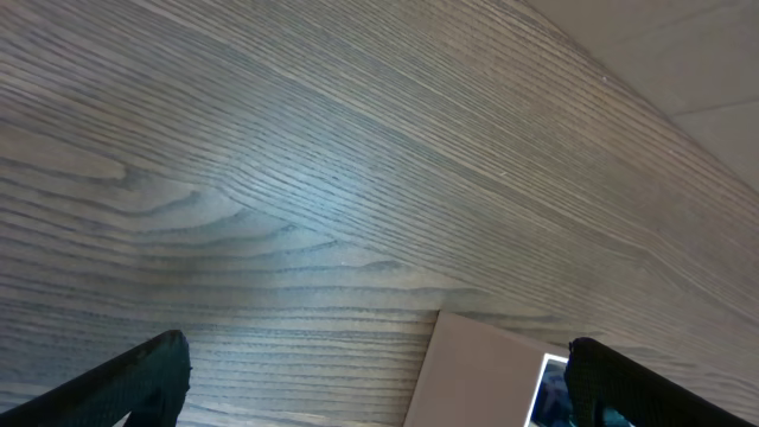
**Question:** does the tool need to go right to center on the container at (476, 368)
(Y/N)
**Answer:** Y

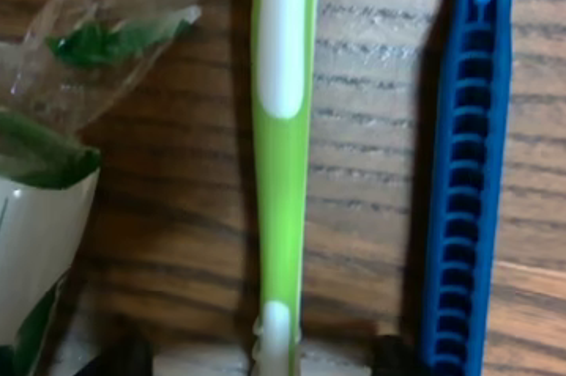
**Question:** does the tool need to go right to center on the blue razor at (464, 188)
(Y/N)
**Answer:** Y

